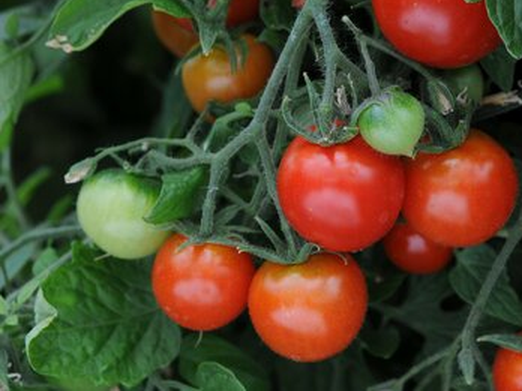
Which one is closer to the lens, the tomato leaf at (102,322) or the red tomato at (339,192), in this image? red tomato
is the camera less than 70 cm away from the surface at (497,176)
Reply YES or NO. YES
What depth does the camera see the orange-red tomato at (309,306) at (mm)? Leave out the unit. 428
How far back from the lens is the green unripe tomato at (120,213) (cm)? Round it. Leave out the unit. 44
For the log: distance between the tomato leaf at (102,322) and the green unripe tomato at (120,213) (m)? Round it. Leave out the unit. 0.04
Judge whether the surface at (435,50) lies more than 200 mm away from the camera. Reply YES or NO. YES
